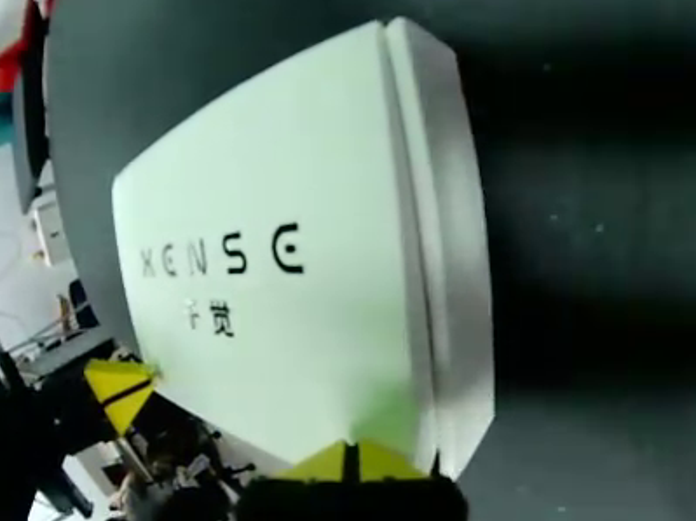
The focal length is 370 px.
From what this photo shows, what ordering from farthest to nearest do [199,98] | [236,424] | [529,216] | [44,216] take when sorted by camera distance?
[44,216], [199,98], [236,424], [529,216]

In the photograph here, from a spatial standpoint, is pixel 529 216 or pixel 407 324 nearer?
pixel 407 324

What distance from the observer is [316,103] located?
0.289 feet

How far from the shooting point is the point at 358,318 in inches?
3.67

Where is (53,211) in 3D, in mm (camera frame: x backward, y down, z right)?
(-1938, -413, -2054)

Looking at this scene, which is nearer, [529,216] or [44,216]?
[529,216]

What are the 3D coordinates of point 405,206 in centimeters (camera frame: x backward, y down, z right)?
(-8.7, -1.3, 1.4)

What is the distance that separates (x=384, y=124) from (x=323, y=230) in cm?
3.1

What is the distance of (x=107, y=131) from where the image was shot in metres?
0.30

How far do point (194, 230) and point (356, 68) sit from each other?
8.5cm

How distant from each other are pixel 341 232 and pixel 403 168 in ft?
0.07

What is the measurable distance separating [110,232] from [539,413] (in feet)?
1.43

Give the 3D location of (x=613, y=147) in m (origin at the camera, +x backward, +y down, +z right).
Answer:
(-0.087, -0.037, 0.080)

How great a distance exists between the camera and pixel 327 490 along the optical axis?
0.221 feet

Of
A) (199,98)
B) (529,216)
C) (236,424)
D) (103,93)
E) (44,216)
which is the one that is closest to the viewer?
(529,216)

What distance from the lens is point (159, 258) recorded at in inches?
6.22

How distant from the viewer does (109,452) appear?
2407 millimetres

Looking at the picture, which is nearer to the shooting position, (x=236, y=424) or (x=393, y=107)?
(x=393, y=107)

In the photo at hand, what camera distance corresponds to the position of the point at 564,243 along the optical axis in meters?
0.10

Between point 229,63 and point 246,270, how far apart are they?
0.13 m

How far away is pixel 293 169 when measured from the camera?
0.313 ft

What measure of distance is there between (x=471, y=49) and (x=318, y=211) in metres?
0.08

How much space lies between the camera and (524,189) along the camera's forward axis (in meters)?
0.11
